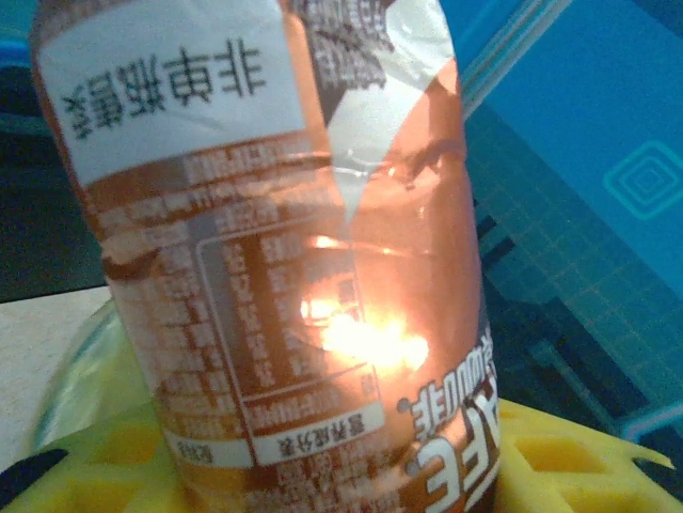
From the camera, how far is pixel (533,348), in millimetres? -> 616 millimetres.
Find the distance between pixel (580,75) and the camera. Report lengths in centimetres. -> 53.7 centimetres.
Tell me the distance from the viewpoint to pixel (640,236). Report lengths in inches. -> 20.4 inches.
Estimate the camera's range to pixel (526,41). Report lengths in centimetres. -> 55.8 centimetres.
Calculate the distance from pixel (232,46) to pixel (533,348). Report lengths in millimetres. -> 663 millimetres.
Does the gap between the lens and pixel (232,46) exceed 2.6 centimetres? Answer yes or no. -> Yes.
